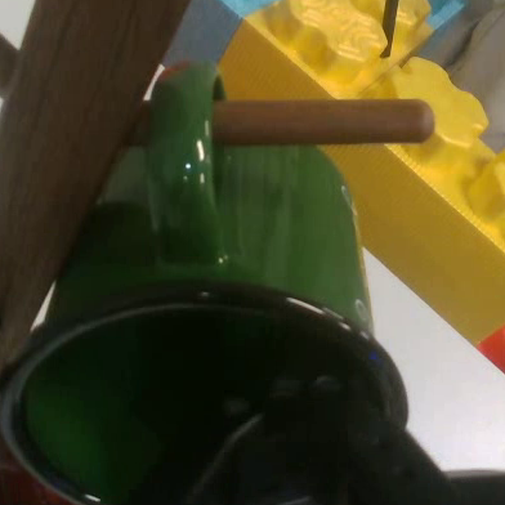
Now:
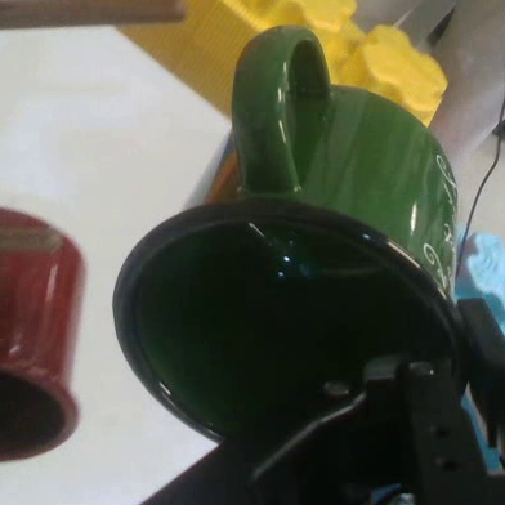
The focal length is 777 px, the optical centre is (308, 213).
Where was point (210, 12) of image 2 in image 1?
hidden
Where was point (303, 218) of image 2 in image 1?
moved
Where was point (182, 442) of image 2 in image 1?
out of view
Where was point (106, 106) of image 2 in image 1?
hidden
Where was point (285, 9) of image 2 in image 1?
hidden
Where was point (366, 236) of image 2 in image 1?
moved
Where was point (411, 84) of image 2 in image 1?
out of view
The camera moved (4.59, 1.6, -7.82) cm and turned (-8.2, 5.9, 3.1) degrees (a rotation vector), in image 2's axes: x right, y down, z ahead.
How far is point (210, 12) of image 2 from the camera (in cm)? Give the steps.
Same point in image 1: hidden, so can't triangulate
Depth ~ 87.3 cm
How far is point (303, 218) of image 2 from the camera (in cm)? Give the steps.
Same point in image 1: it moved, so can't triangulate
Depth ~ 15.8 cm
